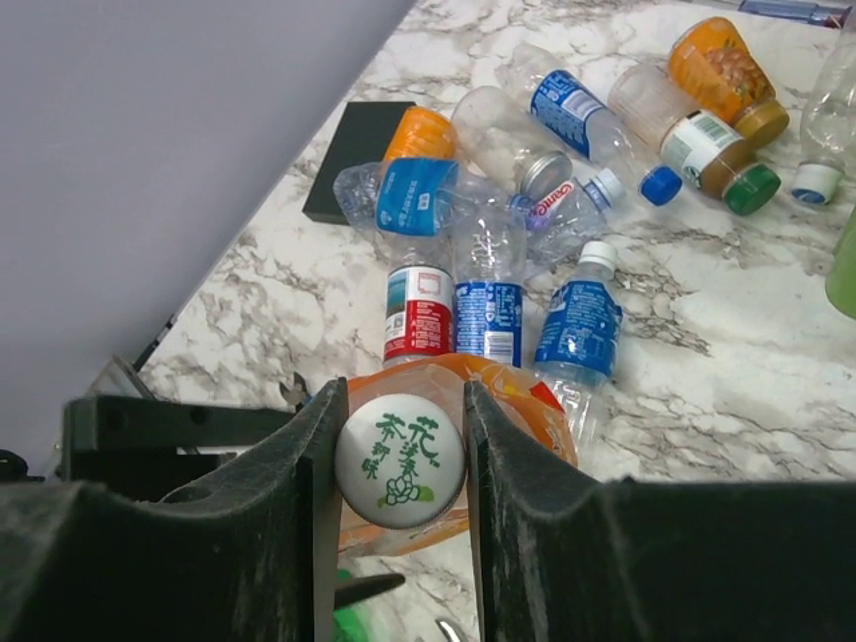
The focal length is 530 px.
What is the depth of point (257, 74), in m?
0.65
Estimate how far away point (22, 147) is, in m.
0.52
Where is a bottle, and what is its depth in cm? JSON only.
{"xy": [697, 143], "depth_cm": 43.4}
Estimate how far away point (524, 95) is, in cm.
52.4
